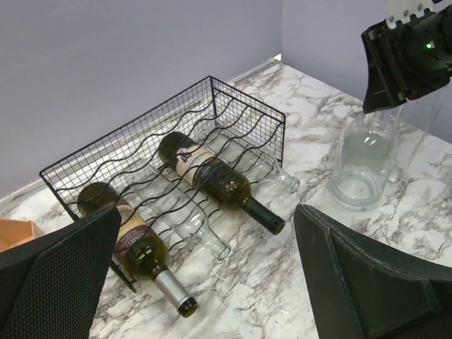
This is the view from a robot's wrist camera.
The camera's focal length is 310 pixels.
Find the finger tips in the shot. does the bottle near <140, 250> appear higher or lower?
Lower
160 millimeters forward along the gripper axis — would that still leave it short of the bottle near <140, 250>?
Nope
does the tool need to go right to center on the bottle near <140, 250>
Nope
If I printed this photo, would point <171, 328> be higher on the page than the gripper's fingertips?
Nope
